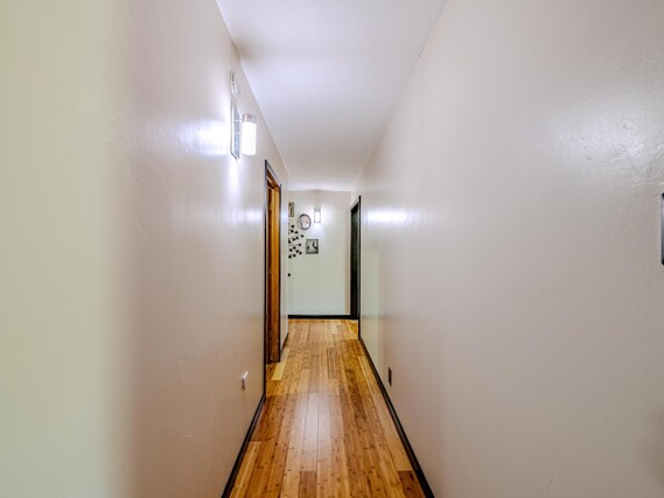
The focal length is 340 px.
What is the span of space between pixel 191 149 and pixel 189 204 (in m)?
0.22

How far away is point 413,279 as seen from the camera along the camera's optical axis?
84.8 inches

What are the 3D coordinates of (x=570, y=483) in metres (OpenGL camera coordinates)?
(0.54, -0.53, -0.78)

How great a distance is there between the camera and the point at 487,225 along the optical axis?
119cm

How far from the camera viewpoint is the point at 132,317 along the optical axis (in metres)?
0.88

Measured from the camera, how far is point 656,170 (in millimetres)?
588

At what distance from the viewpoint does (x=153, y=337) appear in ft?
3.30

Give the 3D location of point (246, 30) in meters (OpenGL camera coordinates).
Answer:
(-0.46, 1.17, -1.82)

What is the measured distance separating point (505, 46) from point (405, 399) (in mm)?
2118

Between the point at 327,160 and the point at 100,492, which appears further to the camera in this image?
the point at 327,160

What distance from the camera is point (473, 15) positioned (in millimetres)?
1308

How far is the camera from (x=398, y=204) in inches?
103

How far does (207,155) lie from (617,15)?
1387 mm

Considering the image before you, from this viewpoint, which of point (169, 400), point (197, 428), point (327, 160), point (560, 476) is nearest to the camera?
point (560, 476)

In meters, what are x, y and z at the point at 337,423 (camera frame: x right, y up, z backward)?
(0.04, -1.34, -2.60)

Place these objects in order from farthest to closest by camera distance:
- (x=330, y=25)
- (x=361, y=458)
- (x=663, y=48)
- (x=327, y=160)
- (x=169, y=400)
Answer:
(x=327, y=160)
(x=361, y=458)
(x=330, y=25)
(x=169, y=400)
(x=663, y=48)

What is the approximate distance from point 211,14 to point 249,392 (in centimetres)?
223

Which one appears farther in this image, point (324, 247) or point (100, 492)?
point (324, 247)

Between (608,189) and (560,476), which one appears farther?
(560,476)

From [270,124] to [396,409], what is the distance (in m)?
2.72

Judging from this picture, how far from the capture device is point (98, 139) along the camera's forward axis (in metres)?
0.75

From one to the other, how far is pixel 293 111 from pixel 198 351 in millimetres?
2223

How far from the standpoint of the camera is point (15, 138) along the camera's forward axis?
0.56 metres
